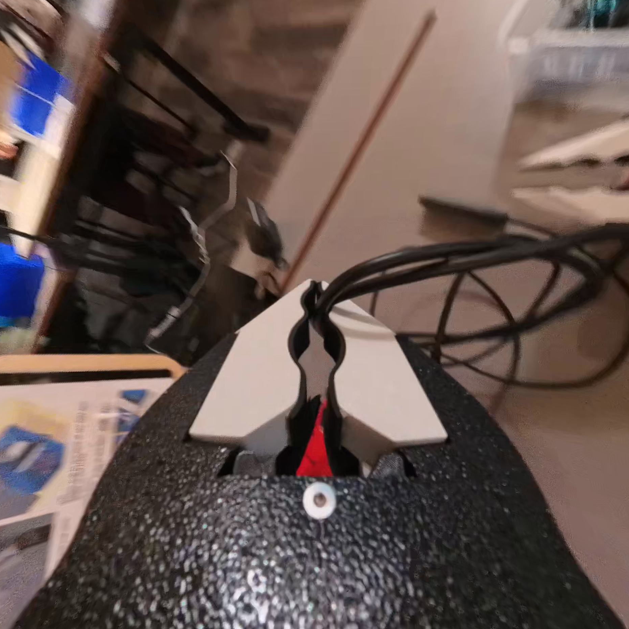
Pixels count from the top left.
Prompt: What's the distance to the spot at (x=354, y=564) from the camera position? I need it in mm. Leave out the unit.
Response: 43

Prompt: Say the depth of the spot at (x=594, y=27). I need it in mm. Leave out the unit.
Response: 290

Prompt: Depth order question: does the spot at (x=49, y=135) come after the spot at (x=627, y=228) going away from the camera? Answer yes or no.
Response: yes

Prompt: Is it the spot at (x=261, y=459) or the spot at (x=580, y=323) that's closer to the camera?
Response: spot at (x=261, y=459)

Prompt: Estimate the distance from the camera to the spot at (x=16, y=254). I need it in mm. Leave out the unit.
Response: 1309

